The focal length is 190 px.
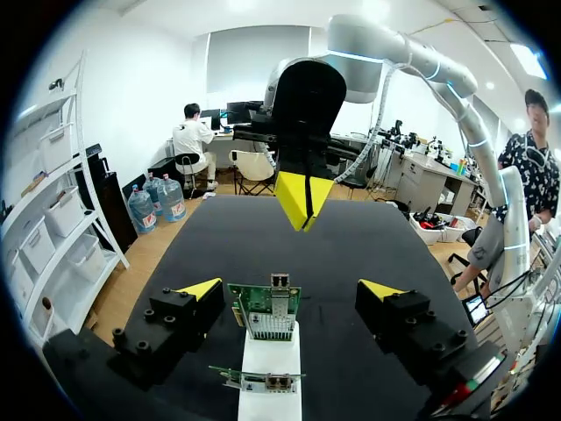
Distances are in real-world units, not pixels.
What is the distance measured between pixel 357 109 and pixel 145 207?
120.51 inches

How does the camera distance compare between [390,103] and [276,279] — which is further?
[390,103]

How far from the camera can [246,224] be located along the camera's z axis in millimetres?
478

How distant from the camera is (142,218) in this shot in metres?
1.395

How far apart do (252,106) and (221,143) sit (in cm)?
271.7

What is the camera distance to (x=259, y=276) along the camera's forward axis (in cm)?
33.8

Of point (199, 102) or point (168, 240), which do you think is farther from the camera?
point (199, 102)

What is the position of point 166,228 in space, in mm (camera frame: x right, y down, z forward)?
(-1225, 140, 1558)

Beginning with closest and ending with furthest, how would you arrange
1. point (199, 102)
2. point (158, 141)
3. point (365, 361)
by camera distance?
point (365, 361) < point (158, 141) < point (199, 102)

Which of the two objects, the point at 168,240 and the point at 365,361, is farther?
the point at 168,240

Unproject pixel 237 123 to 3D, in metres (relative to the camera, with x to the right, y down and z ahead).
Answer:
(-0.765, -1.369, 2.455)

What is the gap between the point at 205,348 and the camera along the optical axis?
0.203m

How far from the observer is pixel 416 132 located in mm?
2361

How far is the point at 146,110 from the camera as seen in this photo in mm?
1531

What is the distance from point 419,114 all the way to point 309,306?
342.5cm

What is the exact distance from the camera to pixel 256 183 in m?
2.366

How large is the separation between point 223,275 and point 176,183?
1662 mm

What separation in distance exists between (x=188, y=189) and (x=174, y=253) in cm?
210.9

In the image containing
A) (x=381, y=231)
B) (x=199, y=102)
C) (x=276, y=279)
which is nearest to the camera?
(x=276, y=279)

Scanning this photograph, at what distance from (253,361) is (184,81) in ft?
11.362

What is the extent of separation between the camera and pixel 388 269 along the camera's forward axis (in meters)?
0.357

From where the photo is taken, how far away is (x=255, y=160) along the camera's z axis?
1590 millimetres

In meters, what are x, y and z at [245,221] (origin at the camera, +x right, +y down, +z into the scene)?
(-0.117, 0.019, 0.493)
